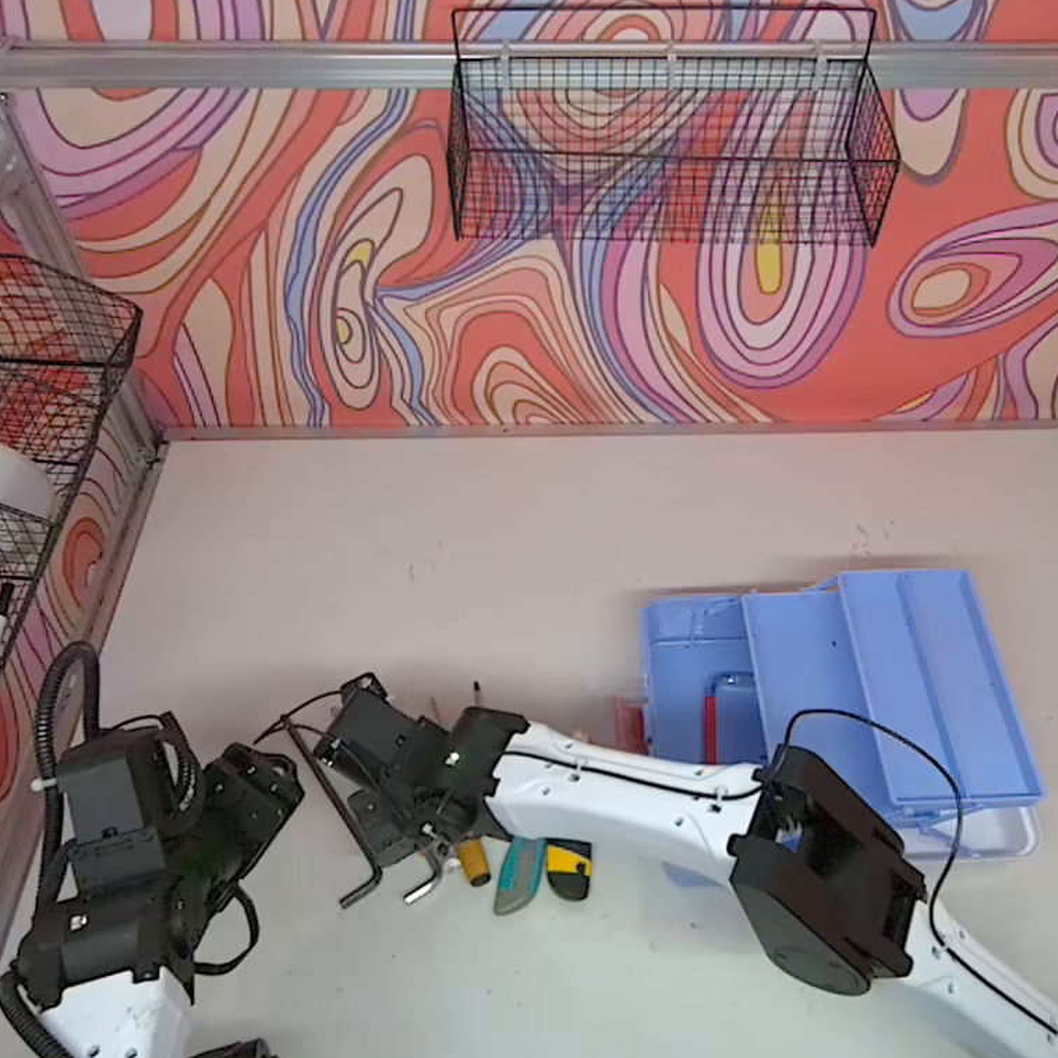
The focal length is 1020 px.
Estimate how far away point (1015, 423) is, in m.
1.291
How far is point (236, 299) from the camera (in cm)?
113.1
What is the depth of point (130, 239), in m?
1.078
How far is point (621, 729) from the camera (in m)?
0.908
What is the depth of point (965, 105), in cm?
99.2
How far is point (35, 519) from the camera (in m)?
0.727
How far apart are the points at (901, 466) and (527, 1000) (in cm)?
76.1
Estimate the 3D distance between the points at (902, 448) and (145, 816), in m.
0.965
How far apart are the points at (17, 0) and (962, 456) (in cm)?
110.5
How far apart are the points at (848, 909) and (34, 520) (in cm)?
60.4
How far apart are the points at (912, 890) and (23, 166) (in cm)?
99.1
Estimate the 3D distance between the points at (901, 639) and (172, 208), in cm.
83.9
